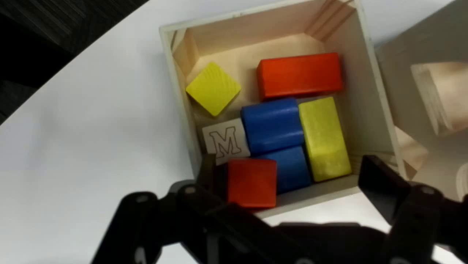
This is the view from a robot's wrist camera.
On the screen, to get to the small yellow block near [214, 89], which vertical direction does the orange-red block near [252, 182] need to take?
Up.

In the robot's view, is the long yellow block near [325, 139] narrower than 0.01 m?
No.

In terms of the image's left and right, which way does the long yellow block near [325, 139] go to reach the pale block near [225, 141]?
Left.

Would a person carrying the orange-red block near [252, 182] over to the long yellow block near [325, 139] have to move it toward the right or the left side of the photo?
Right.

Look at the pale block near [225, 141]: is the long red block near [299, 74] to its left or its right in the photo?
Right.

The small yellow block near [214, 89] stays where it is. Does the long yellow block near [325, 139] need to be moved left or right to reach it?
Left.

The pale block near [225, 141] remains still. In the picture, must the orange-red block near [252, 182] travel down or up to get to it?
Up.

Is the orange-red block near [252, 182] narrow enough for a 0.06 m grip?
Yes.

